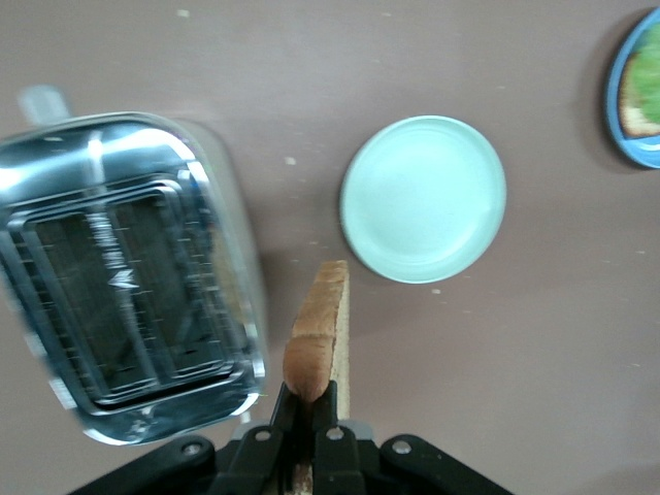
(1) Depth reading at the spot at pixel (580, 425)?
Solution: 0.642 m
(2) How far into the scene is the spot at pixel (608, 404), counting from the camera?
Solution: 0.640 m
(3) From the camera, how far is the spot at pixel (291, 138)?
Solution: 0.448 m
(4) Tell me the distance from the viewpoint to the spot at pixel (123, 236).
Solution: 0.278 m
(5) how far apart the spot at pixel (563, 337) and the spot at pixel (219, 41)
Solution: 0.601 m
